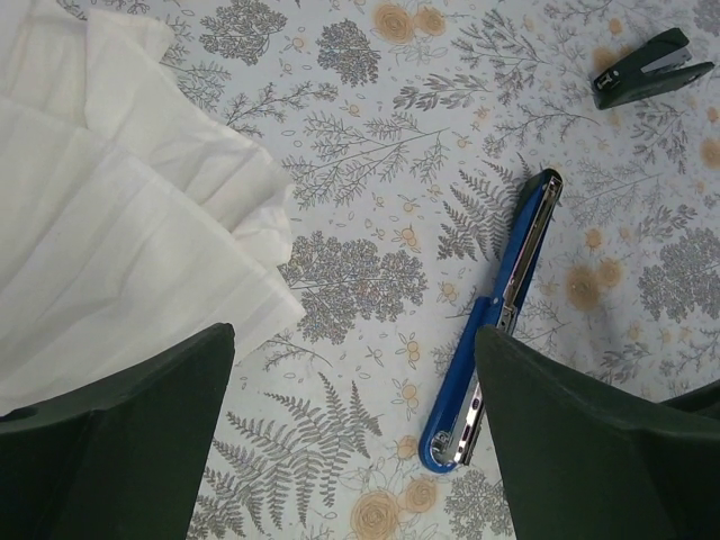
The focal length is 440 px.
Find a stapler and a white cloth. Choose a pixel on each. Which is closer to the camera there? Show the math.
Stapler: at (646, 73), depth ~ 47.0 cm
White cloth: at (146, 225), depth ~ 26.7 cm
Comparison: 26.7 < 47.0
Closer: white cloth
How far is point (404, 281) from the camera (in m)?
0.371
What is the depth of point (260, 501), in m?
0.311
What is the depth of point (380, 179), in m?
0.377
